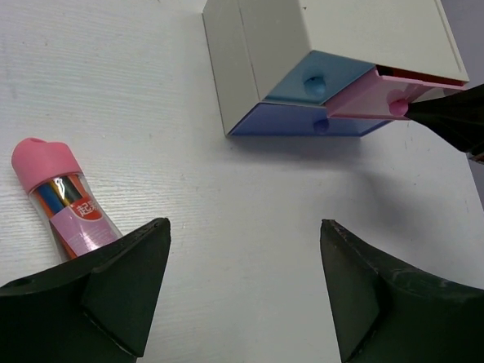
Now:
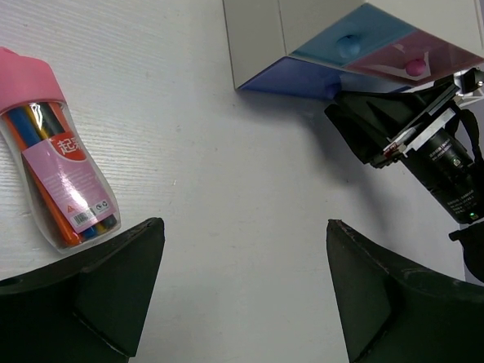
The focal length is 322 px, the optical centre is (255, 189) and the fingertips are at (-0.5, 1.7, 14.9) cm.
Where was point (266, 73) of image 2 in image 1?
[248, 119]
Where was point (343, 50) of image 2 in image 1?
[310, 91]
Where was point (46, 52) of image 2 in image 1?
[65, 133]
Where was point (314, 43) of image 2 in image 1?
[282, 88]
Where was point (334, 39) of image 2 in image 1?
[300, 82]
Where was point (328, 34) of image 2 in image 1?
[291, 80]
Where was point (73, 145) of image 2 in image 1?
[89, 207]
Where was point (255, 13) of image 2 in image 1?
[232, 68]
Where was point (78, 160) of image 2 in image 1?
[95, 219]
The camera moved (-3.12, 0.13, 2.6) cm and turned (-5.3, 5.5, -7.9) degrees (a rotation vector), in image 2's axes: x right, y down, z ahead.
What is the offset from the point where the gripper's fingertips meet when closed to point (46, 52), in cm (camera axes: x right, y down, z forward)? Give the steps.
Match in image 1: (65, 133)
Lens distortion: small
Without the rotation = (65, 133) rotated by (5.3, -5.5, 7.9) degrees = (28, 67)
Disparity in x = 28 - 46 = -18 px
Pixels from centre = 28 - 255 = -227 px
Depth = (focal length × move right - pixels from centre × move ahead) / disparity = (322 × (-3.12) - (-227) × 2.6) / (-18) = (-1004.64 - (-590.2)) / (-18) = -414.44 / (-18) = 23.0 cm
Right of the camera ≈ -15.1 cm
Down from the camera ≈ -10.0 cm
Offset = (right, down, depth) - fingertips = (-15.1, -10.0, 23.0) - (-0.5, 1.7, 14.9) = (-14.6, -11.7, 8.1) cm
If I closed now, would that point be between the fingertips? no
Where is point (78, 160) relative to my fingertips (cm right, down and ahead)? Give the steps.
Match in image 1: (95, 219)
Lens distortion: small
Without the rotation = (95, 219) rotated by (5.3, -5.5, 7.9) degrees = (54, 164)
Disparity in x = 54 - 78 = -24 px
Pixels from centre = 54 - 255 = -201 px
Depth = (focal length × move right - pixels from centre × move ahead) / disparity = (322 × (-3.12) - (-201) × 2.6) / (-24) = (-1004.64 - (-522.6)) / (-24) = -482.04 / (-24) = 20.1 cm
Right of the camera = (x - centre x) × depth / focal length = (78 - 255) × 20.1 / 322 = -11.0 cm
Down from the camera = (y - centre y) × depth / focal length = (160 - 189) × 20.1 / 322 = -1.8 cm
Offset = (right, down, depth) - fingertips = (-11.0, -1.8, 20.1) - (-0.5, 1.7, 14.9) = (-10.5, -3.5, 5.2) cm
If I closed now, would that point be between the fingertips? no
